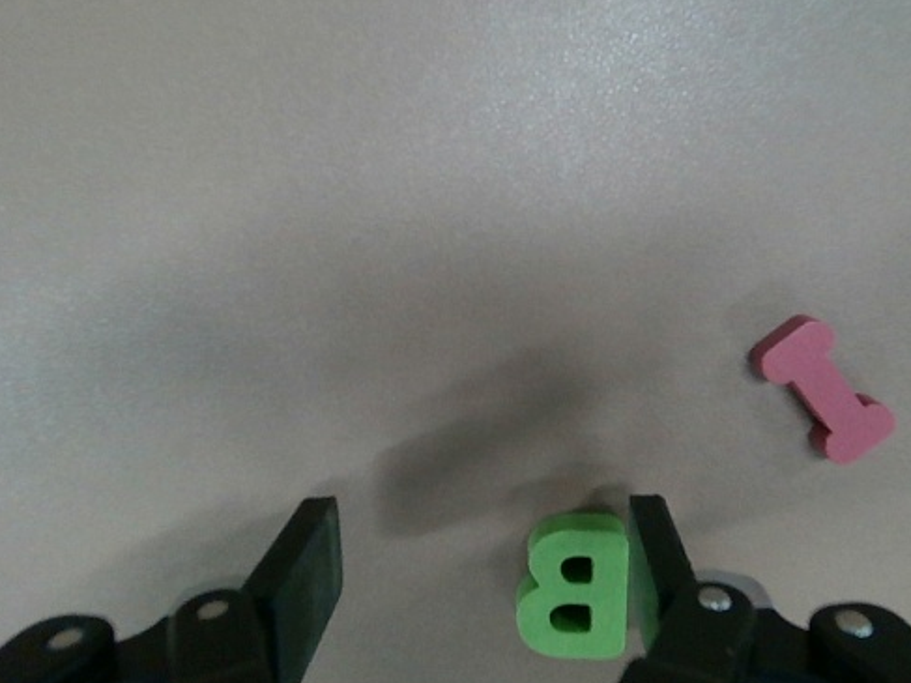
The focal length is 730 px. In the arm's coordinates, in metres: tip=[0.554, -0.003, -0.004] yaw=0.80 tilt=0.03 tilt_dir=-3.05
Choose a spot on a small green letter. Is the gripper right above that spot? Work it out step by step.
Small green letter: at (571, 612)
Where the gripper would land: (484, 520)
Error right in the picture ≈ 0.019 m
Error up in the picture ≈ -0.022 m
Picture right, in the arm's axes = (cos(yaw), sin(yaw)) = (cos(0.80), sin(0.80)) = (0.697, 0.717)
Picture up, in the arm's axes = (-sin(yaw), cos(yaw)) = (-0.717, 0.697)
Move = error right × picture right + error up × picture up = 0.019 × (0.697, 0.717) + (-0.022) × (-0.717, 0.697) = (0.029, -0.002) m
Goal = tip + move = (0.554, -0.003) + (0.029, -0.002) = (0.583, -0.005) m
Distance to move = √(0.029² + (-0.002)²) = 0.029 m
Lined up (within 0.02 m)? 0.029 ≥ 0.02, so no
